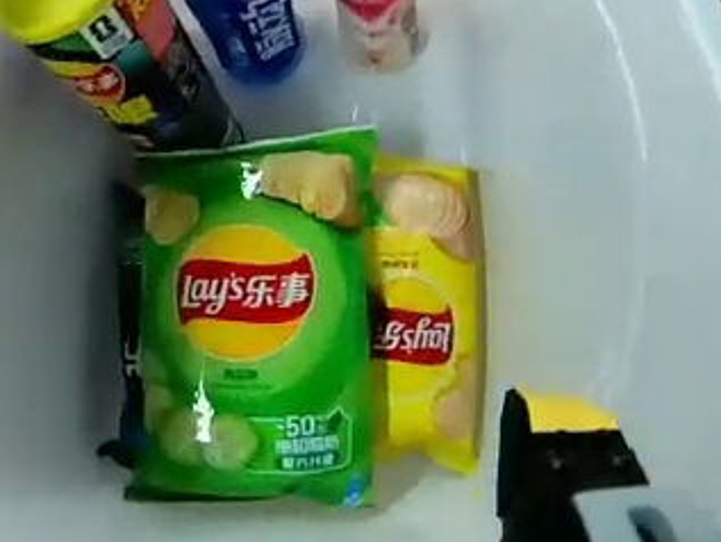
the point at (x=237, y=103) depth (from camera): 33.5cm.
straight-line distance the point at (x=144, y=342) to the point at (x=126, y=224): 9.5cm.
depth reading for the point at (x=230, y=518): 22.7cm.
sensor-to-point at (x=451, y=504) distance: 24.0cm.
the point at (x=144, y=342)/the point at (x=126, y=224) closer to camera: The point at (x=144, y=342).
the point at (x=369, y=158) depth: 24.8cm.
